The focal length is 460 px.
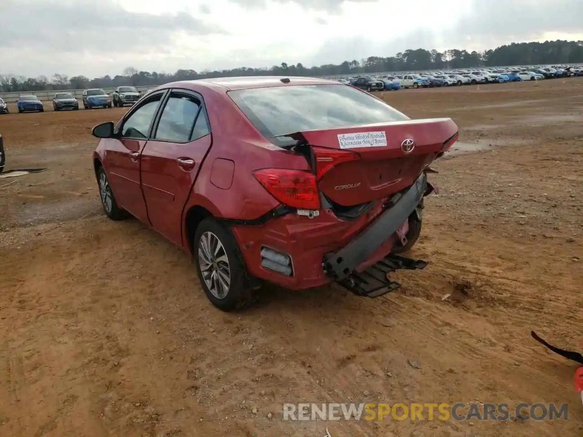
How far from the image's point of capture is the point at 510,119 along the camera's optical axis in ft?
55.1

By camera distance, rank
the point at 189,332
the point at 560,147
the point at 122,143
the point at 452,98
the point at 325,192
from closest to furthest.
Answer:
the point at 325,192 → the point at 189,332 → the point at 122,143 → the point at 560,147 → the point at 452,98

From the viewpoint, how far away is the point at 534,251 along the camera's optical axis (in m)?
4.54

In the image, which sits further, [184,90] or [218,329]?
[184,90]

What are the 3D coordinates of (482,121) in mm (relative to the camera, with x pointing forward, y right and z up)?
(16344, 6811, 3458)

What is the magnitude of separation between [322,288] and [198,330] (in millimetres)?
1123

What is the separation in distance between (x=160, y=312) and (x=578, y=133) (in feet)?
41.1

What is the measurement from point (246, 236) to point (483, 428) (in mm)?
1845

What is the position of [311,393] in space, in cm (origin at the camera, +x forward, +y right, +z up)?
(278, 12, -106)

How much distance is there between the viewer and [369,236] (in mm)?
3170

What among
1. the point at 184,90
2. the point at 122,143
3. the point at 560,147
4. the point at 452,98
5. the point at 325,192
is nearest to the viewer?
the point at 325,192

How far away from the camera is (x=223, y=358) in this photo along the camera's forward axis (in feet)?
10.3

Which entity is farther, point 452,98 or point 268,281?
point 452,98

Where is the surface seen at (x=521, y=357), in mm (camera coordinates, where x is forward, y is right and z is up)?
(2994, 1507, -911)

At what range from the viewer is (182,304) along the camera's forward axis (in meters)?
3.88

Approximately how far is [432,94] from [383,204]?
3857 cm

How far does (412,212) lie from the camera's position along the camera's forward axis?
147 inches

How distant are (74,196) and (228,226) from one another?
16.9 feet

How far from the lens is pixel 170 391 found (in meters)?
2.85

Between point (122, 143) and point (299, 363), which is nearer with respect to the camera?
point (299, 363)

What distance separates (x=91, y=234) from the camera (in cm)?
559

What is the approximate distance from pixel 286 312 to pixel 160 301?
113cm

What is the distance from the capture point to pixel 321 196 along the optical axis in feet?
9.53
